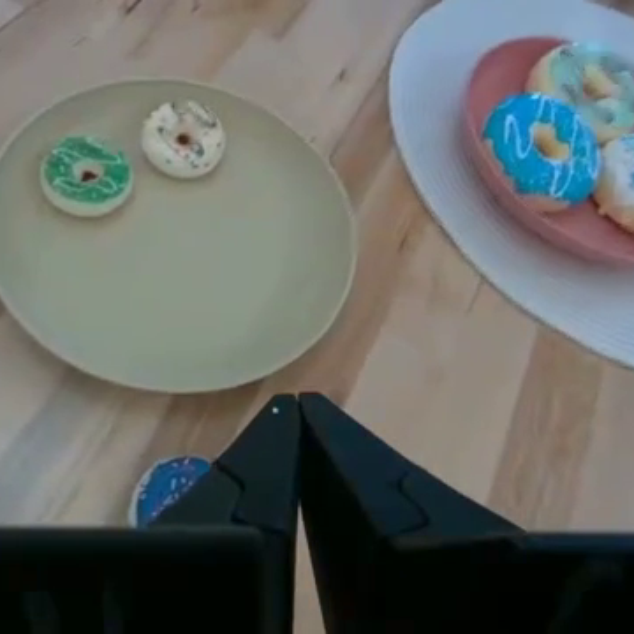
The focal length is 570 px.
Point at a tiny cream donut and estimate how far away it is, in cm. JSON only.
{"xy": [184, 132], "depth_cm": 33.2}
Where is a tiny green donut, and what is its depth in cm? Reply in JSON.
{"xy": [87, 168], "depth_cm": 31.0}
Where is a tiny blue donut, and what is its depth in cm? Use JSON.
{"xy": [539, 140], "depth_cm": 37.3}
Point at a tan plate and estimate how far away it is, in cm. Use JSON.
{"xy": [180, 291], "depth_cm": 30.5}
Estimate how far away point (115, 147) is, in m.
0.322
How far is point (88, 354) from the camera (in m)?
0.269
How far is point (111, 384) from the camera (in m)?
0.281
